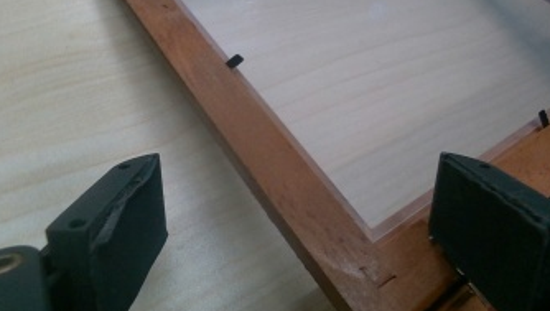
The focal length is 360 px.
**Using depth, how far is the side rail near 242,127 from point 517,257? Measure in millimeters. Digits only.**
69

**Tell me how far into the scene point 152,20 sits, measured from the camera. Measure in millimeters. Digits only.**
130

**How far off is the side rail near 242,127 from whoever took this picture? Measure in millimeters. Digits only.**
100

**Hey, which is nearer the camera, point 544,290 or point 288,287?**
point 544,290

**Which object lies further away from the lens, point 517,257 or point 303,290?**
point 303,290

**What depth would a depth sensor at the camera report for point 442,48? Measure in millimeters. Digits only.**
224

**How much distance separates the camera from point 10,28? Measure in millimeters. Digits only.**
146

